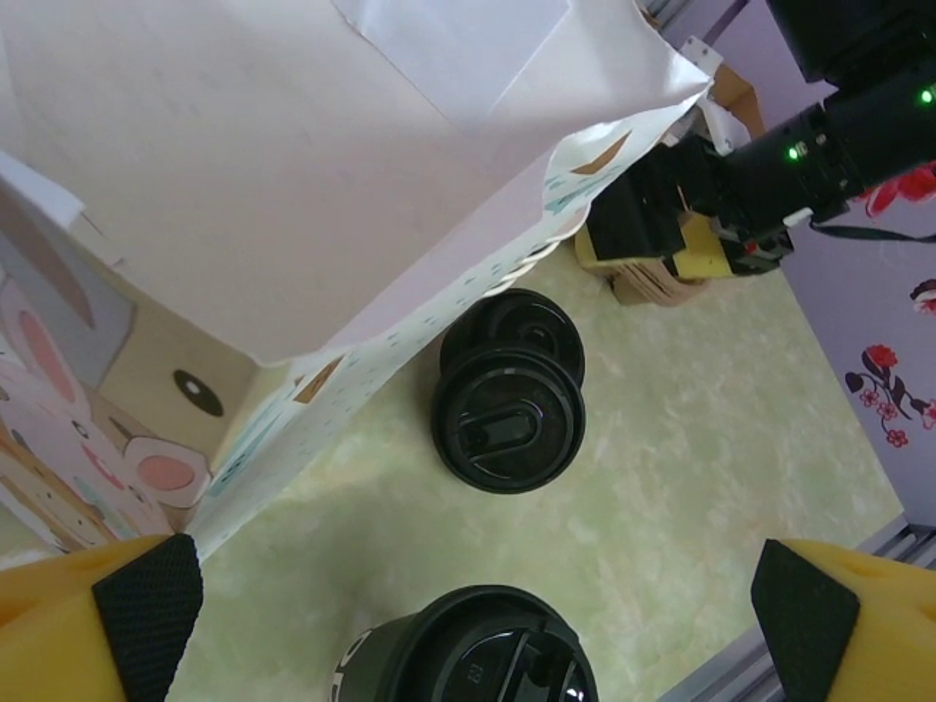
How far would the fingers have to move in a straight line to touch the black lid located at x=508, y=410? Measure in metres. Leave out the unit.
0.223
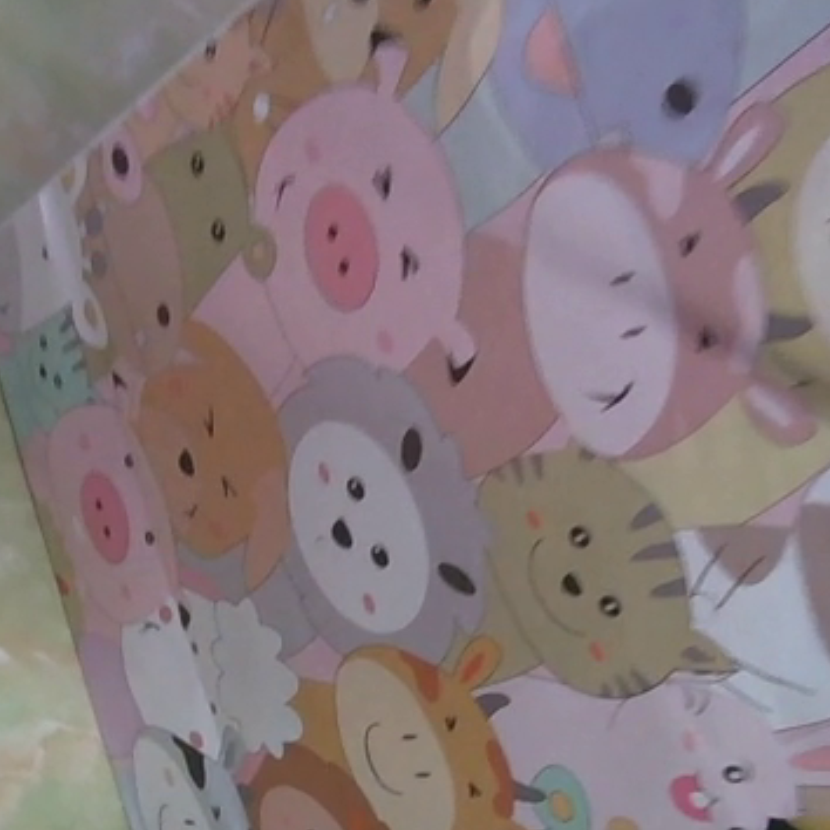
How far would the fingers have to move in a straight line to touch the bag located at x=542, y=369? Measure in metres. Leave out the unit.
0.109
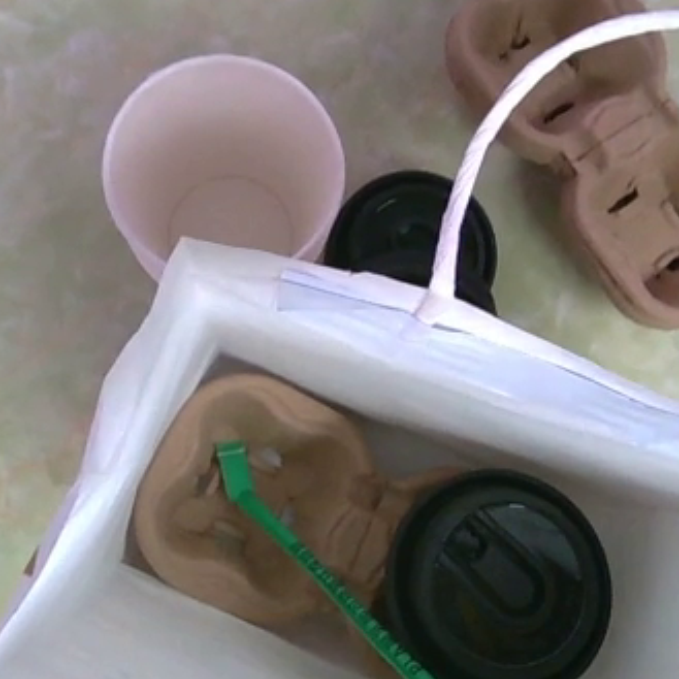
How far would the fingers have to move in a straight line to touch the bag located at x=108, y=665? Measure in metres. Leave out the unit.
0.161
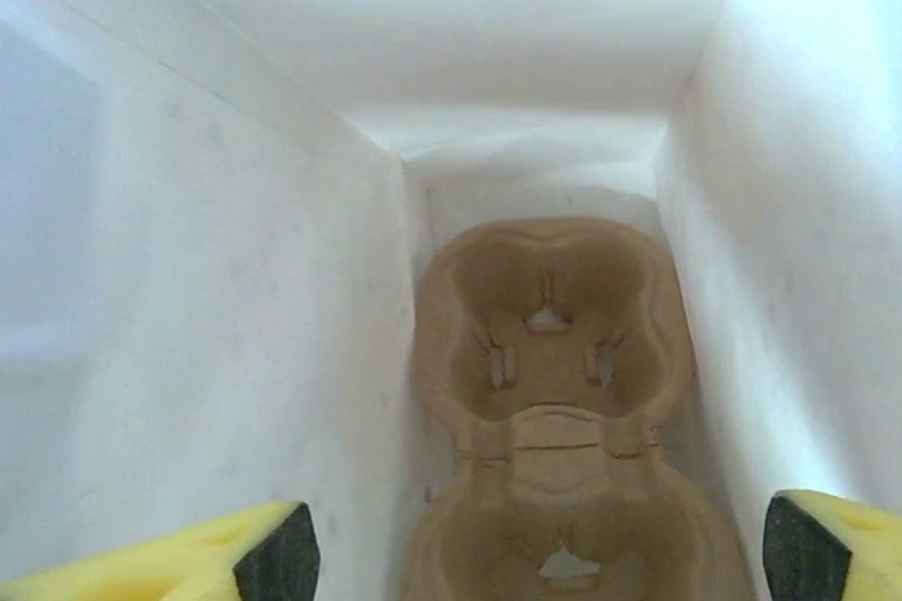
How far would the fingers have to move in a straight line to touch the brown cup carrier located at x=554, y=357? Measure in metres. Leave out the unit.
0.198
